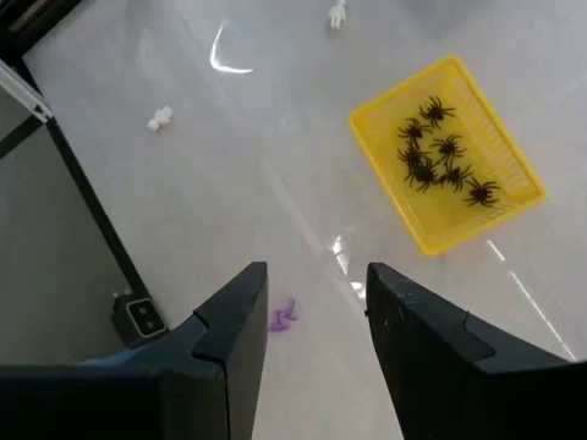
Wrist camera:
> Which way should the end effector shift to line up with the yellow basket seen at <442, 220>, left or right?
For the yellow basket seen at <442, 220>, it's right.
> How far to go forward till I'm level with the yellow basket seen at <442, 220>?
Around 0.272 m to go.
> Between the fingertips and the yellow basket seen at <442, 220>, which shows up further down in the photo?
In the photo, the fingertips appear further down.
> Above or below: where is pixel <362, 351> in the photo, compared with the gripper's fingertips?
Pixel <362, 351> appears below the gripper's fingertips in the photo.
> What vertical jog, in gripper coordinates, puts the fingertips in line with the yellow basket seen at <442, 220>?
It's 0.086 m down in the gripper's frame.
